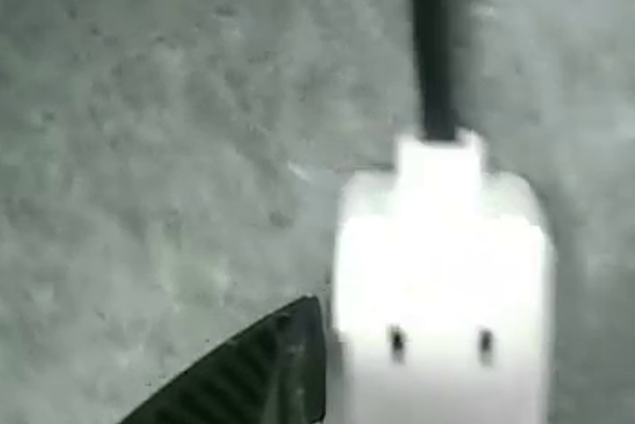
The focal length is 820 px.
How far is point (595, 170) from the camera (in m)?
0.120
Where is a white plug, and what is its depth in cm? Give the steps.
Location: (443, 279)
Opposite edges: (342, 377), (547, 382)
Span in pixels = sqrt((547 - 342)^2 + (382 - 377)^2) = 205 px
Physical span ≈ 2.8 cm
Depth = focal length * physical span / span in pixels = 820 * 2.8 / 205 = 11.2 cm
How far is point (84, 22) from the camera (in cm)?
11.2
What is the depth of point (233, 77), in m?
0.115
